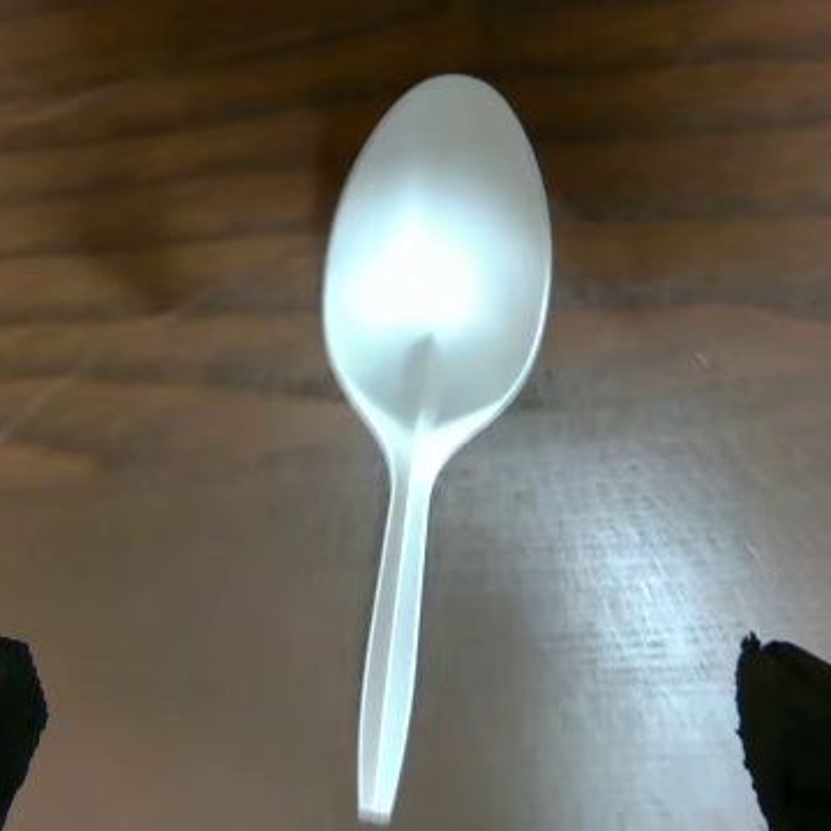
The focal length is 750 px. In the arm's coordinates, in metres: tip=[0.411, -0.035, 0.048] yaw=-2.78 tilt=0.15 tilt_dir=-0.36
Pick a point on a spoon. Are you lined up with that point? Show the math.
Spoon: at (444, 243)
Where the gripper would land: (408, 486)
Offset right in the picture ≈ 0.004 m
Offset up in the picture ≈ 0.049 m
Picture right, in the arm's axes = (cos(yaw), sin(yaw)) = (cos(-2.78), sin(-2.78)) = (-0.935, -0.354)
Picture up, in the arm's axes = (-sin(yaw), cos(yaw)) = (0.354, -0.935)
Move = offset right × picture right + offset up × picture up = 0.004 × (-0.935, -0.354) + 0.049 × (0.354, -0.935) = (0.014, -0.047) m
Goal = tip + move = (0.411, -0.035) + (0.014, -0.047) = (0.425, -0.082) m
Length of the move = √(0.014² + (-0.047)²) = 0.049 m
Lined up (within 0.02 m)? 0.049 ≥ 0.02, so no
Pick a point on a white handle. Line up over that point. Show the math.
White handle: at (402, 564)
Where the gripper would land: (408, 486)
Offset right in the picture ≈ -0.001 m
Offset up in the picture ≈ -0.018 m
Picture right, in the arm's axes = (cos(yaw), sin(yaw)) = (cos(-2.78), sin(-2.78)) = (-0.935, -0.354)
Picture up, in the arm's axes = (-sin(yaw), cos(yaw)) = (0.354, -0.935)
Move = offset right × picture right + offset up × picture up = -0.001 × (-0.935, -0.354) + (-0.018) × (0.354, -0.935) = (-0.005, 0.017) m
Goal = tip + move = (0.411, -0.035) + (-0.005, 0.017) = (0.406, -0.018) m
Length of the move = √((-0.005)² + 0.017²) = 0.018 m
Lined up before moving (within 0.02 m)? 0.018 < 0.02, so yes
